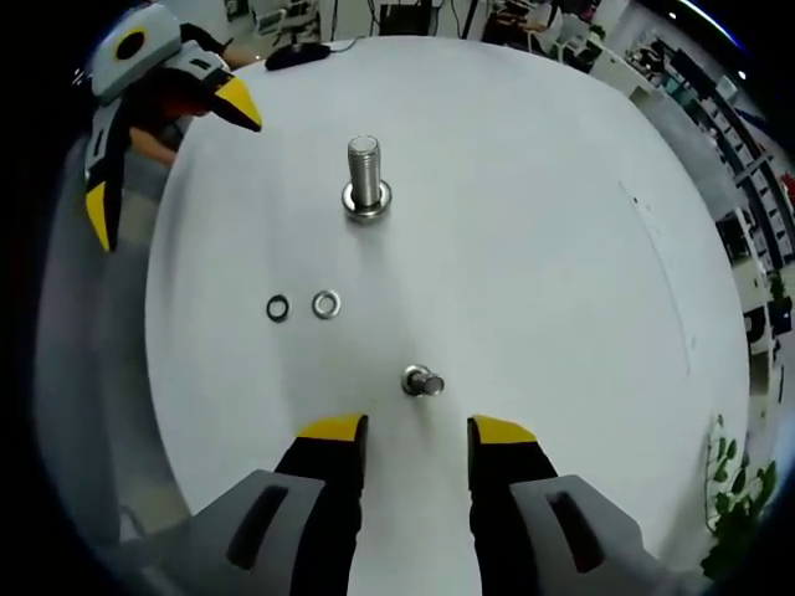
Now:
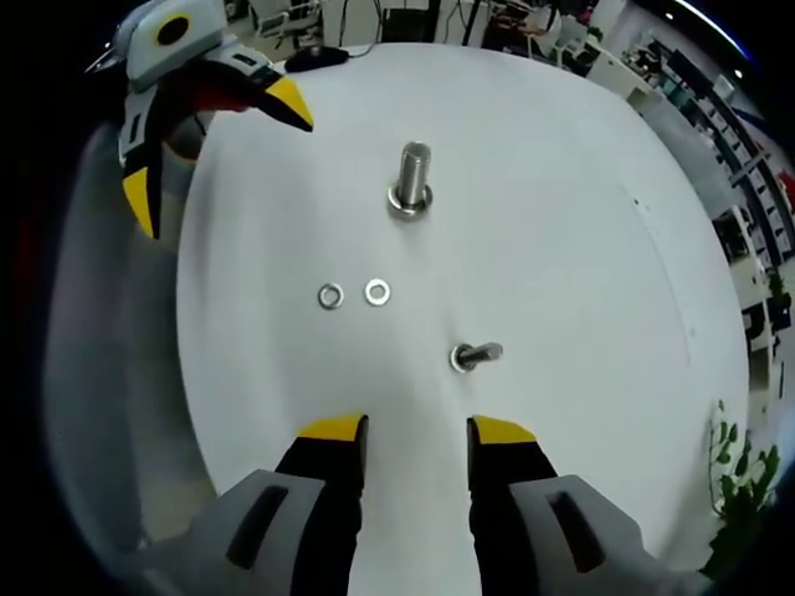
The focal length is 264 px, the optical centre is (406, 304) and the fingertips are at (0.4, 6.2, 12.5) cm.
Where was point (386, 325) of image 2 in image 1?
[339, 337]
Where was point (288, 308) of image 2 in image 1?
[239, 321]
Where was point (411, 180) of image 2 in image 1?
[363, 179]
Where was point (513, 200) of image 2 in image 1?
[493, 198]
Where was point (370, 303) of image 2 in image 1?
[319, 314]
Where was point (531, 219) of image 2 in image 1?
[513, 218]
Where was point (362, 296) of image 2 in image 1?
[310, 307]
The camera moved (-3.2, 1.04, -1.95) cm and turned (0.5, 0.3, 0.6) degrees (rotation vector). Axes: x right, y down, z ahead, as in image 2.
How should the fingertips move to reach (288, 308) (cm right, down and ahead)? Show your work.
Match in image 1: (239, 321)
Lens distortion: too large to triangulate
Depth ≈ 18.0 cm
Right of the camera ≈ -8.6 cm
Down from the camera ≈ 0.3 cm
From the fingertips = (right, down, depth) − fingertips = (-8.6, 0.3, 18.0) − (0.4, 6.2, 12.5) = (-9.0, -5.9, 5.5) cm
Is that point where the fingertips would close? no
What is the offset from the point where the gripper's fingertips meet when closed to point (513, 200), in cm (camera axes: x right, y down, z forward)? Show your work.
Match in image 1: (493, 198)
Lens distortion: too large to triangulate
Depth ≈ 22.5 cm
Right of the camera ≈ 10.2 cm
Down from the camera ≈ -9.9 cm
From the fingertips = (right, down, depth) − fingertips = (10.2, -9.9, 22.5) − (0.4, 6.2, 12.5) = (9.8, -16.1, 10.0) cm
Is that point where the fingertips would close? no
